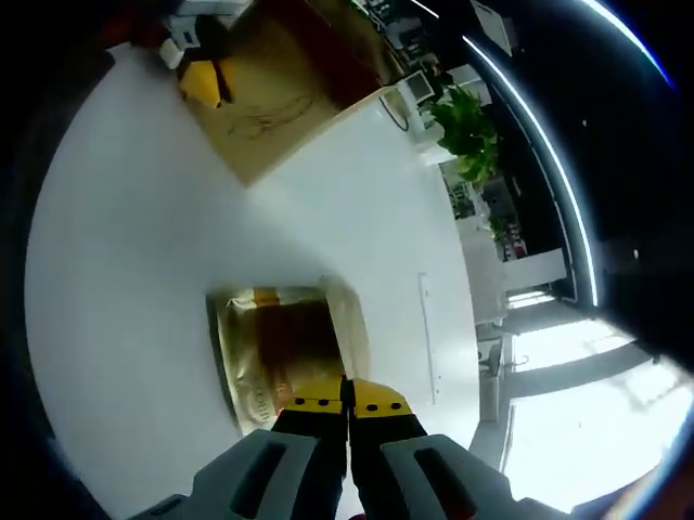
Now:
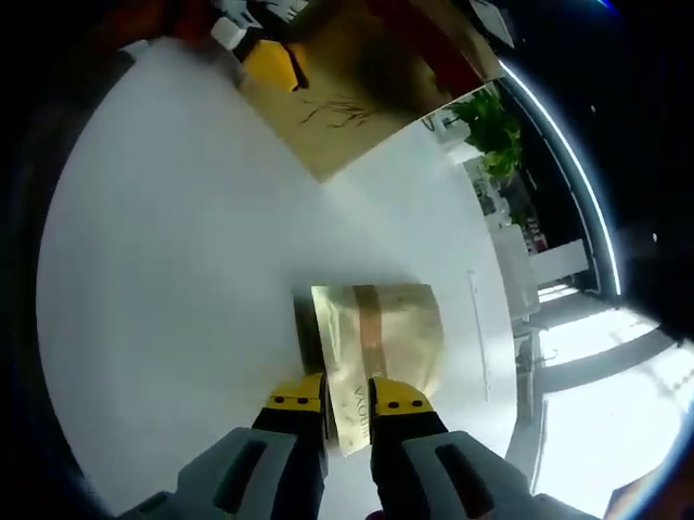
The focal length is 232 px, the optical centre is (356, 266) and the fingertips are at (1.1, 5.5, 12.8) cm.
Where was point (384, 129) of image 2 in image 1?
[301, 136]
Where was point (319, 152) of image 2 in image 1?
[243, 160]
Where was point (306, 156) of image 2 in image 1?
[234, 164]
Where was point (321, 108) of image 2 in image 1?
[243, 120]
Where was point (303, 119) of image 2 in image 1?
[230, 129]
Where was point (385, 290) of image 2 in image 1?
[291, 293]
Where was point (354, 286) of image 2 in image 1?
[253, 288]
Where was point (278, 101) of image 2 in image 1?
[212, 113]
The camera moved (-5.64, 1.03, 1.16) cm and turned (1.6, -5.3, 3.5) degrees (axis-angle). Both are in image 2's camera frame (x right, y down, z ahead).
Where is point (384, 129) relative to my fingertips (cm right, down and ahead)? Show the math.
In image 1: (301, 136)
Lens distortion: too large to triangulate
Depth ≈ 13.5 cm
Right of the camera ≈ 1.8 cm
Down from the camera ≈ -9.2 cm
Offset = (right, down, depth) - fingertips = (1.8, -9.2, 13.5) - (1.1, 5.5, 12.8) = (0.7, -14.7, 0.7) cm
If I closed now, would that point be between the fingertips? no
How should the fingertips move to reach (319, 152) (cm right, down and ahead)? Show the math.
In image 1: (243, 160)
Lens distortion: too large to triangulate
Depth ≈ 16.4 cm
Right of the camera ≈ -3.0 cm
Down from the camera ≈ -9.0 cm
Offset = (right, down, depth) - fingertips = (-3.0, -9.0, 16.4) - (1.1, 5.5, 12.8) = (-4.1, -14.5, 3.6) cm
If I closed now, would that point be between the fingertips? no
